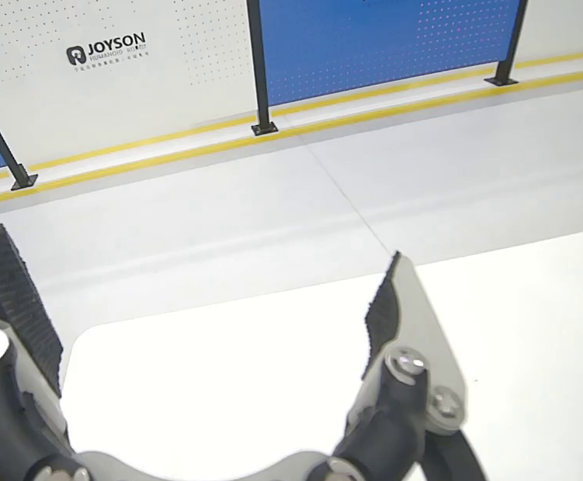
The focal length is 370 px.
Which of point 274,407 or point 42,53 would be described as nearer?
point 274,407

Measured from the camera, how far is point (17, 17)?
1.458 meters

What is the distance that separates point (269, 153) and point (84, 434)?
1.720 meters

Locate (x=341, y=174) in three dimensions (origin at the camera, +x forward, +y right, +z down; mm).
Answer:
(1781, 226, -300)

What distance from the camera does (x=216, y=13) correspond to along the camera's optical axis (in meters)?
1.751

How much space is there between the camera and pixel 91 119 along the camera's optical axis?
186.7 cm

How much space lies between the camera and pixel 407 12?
204.0cm

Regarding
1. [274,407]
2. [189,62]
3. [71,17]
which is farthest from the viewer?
[189,62]

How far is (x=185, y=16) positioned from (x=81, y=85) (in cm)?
63.7

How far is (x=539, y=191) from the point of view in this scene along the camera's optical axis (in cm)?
164.6

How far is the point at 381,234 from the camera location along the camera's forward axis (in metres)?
1.494

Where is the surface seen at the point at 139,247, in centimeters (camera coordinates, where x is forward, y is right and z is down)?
(148.8, -63.8, 2.8)

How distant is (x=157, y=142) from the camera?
81.21 inches

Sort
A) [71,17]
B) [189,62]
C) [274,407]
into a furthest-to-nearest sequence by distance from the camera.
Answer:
[189,62] → [71,17] → [274,407]

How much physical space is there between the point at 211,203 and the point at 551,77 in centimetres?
212.3

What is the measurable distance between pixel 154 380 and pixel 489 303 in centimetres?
38.6

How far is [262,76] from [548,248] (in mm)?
1791

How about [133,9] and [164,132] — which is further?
[164,132]

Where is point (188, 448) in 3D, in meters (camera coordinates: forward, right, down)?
(0.339, -0.096, 0.200)

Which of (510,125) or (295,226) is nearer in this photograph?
(295,226)

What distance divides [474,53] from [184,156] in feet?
5.784

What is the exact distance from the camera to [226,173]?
183.2 centimetres

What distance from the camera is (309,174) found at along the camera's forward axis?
1794 millimetres
